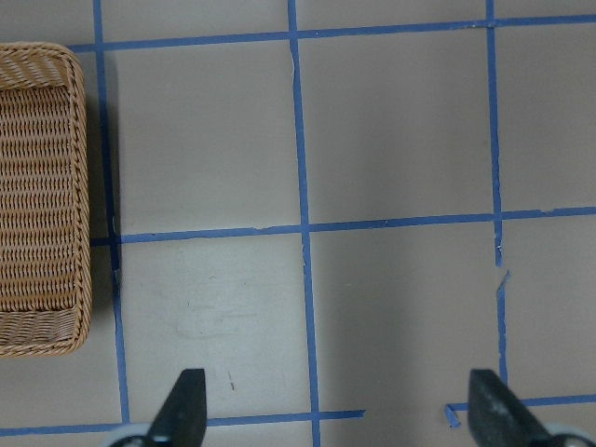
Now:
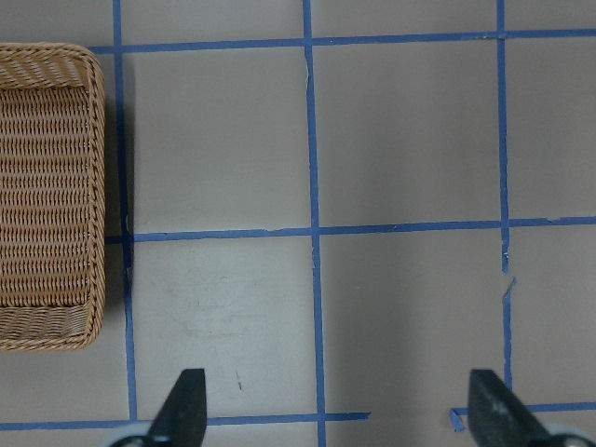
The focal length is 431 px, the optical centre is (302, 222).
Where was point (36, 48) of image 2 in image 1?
[14, 48]
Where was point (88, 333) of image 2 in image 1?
[75, 337]
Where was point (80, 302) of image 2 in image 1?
[68, 305]
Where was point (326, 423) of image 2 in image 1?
[320, 422]
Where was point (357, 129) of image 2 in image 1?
[345, 124]
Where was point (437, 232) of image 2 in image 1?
[429, 226]
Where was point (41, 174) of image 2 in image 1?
[24, 177]
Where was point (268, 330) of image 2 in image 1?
[260, 329]
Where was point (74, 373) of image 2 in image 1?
[64, 378]
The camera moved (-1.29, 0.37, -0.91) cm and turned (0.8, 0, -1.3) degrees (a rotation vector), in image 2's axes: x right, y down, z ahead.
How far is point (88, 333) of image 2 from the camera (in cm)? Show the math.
In image 1: (75, 337)
Lens distortion: small
Corrected for the turn = (75, 337) rotated by (-0.8, 0, 1.3) degrees = (72, 338)
Parallax in x = 72 - 88 = -16 px
Pixels from centre = 72 - 302 = -230 px
Depth = (focal length * move right - pixels from centre * move ahead) / parallax = (431 * (-1.29) - (-230) * (-0.91)) / (-16) = (-555.99 - 209.3) / (-16) = -765.29 / (-16) = 47.8 cm
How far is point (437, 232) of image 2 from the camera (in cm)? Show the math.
In image 1: (429, 226)
Lens distortion: small
Corrected for the turn = (429, 226) rotated by (-0.8, 0, 1.3) degrees = (429, 235)
Parallax in x = 429 - 437 = -8 px, too small to triangulate
Estimated depth ≈ 54.3 cm
